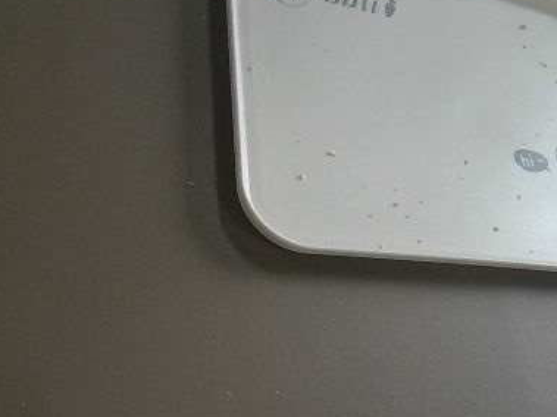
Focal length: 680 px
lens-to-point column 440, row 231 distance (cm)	37.7
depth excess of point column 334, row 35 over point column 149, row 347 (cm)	11.8
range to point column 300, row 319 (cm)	32.5
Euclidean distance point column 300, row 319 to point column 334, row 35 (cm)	17.8
